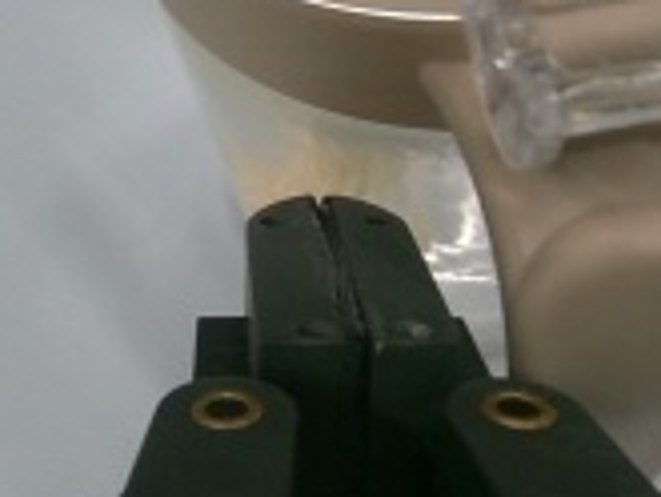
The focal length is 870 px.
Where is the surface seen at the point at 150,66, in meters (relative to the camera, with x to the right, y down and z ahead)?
(-0.040, -0.040, 0.187)

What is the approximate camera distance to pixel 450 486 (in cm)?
7.2

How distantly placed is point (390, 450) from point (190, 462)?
0.02 metres

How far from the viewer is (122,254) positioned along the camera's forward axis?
0.17 m

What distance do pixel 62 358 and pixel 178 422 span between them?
99 mm

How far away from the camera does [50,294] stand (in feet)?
0.55

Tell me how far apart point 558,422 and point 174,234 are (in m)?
0.11

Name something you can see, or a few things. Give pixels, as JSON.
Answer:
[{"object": "clear plastic latch", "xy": [634, 6]}]

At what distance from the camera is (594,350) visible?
8.8 centimetres

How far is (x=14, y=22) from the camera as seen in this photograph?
19.7 cm

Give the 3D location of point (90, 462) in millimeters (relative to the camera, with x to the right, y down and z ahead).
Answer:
(-43, 38, 153)

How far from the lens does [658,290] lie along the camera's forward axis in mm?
85

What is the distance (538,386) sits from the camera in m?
0.08

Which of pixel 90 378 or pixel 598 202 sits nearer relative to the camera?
pixel 598 202

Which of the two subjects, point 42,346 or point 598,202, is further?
point 42,346

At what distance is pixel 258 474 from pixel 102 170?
12.5 centimetres

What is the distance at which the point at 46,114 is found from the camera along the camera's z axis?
7.31 inches
